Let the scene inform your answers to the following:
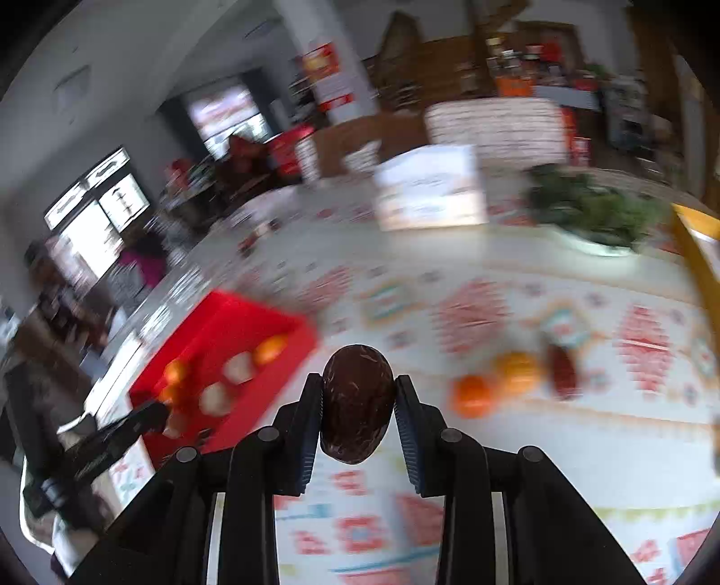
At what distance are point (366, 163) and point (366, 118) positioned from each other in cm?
15.9

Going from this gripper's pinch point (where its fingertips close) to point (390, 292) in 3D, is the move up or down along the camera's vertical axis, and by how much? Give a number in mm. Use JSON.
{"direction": "up", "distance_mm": 57}

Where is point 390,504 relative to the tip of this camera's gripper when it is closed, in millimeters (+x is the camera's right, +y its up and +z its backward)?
(23, -96, -25)

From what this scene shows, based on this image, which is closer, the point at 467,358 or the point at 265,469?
the point at 265,469

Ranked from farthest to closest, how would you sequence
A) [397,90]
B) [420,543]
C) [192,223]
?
1. [192,223]
2. [397,90]
3. [420,543]

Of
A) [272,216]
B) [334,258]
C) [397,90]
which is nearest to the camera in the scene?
[334,258]

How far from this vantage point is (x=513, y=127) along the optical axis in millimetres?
553

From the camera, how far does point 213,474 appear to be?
0.061m

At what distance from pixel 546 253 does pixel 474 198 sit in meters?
0.111

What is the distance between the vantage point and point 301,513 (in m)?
0.166

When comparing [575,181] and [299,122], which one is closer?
[575,181]

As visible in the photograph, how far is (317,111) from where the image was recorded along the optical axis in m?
2.238

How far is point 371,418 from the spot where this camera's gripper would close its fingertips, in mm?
26

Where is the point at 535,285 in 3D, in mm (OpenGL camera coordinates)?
(181, 25, -235)

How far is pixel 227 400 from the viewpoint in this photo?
0.250 metres

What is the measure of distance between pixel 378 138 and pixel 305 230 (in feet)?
1.607

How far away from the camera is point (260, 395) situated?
23.4 centimetres

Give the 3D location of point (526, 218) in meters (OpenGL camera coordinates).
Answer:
(0.233, 0.126, -0.310)

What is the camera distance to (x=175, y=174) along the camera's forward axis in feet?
10.477

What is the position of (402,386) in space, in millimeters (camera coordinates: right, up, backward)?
(19, -31, -108)

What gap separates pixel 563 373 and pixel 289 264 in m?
0.398

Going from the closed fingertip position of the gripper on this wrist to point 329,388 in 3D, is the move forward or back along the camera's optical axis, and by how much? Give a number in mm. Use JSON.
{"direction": "back", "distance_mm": 20}

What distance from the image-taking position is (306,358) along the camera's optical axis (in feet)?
0.899

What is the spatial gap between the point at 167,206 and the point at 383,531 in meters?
5.129

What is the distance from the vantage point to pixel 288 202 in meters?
0.694

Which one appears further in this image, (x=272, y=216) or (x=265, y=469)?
(x=272, y=216)
